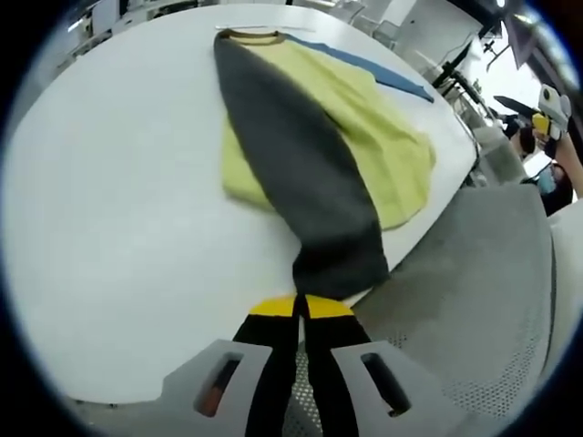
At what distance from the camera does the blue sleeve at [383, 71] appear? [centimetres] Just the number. 35.1
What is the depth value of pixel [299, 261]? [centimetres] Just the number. 13.3
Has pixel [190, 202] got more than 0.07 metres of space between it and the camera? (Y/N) Y
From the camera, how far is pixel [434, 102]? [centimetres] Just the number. 40.4
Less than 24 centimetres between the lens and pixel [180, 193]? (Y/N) Y
